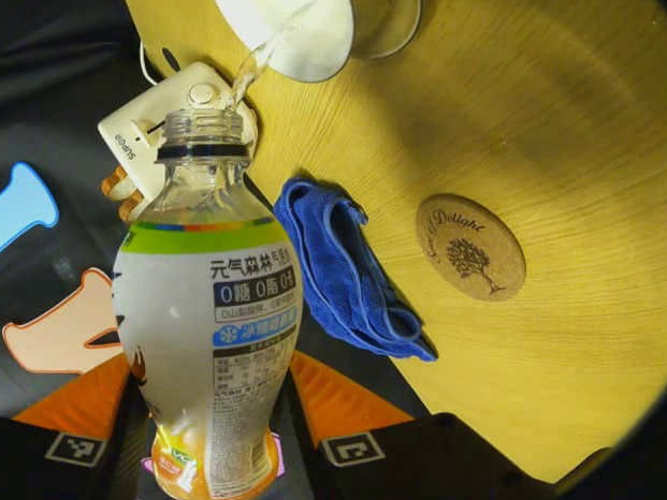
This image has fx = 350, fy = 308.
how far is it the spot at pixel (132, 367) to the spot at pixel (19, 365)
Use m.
Approximately 0.747m
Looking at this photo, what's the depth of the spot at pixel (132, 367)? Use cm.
Approximately 9.1cm
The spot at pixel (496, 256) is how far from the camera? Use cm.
Approximately 22.5cm
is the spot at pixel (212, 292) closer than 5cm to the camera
No
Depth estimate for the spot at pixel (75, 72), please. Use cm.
Approximately 45.5cm
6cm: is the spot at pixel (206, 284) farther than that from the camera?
Yes
